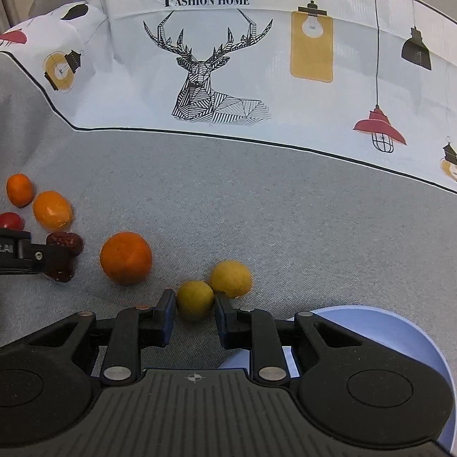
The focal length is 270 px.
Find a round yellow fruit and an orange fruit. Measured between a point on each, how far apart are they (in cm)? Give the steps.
Round yellow fruit: at (230, 276), depth: about 17.2 cm
Orange fruit: at (126, 259), depth: about 17.6 cm
Gap in the image plane: about 7.0 cm
Depth gap = 17.6 - 17.2 = 0.4 cm
Straight-line distance = sqrt(gap in the image plane^2 + depth gap^2) = sqrt(7.0^2 + 0.4^2) = 7.0 cm
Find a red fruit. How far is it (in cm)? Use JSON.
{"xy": [11, 221], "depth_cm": 21.9}
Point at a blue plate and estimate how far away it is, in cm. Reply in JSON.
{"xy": [392, 330], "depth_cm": 13.2}
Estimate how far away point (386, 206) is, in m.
0.21
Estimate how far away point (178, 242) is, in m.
0.21
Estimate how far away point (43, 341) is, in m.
0.07
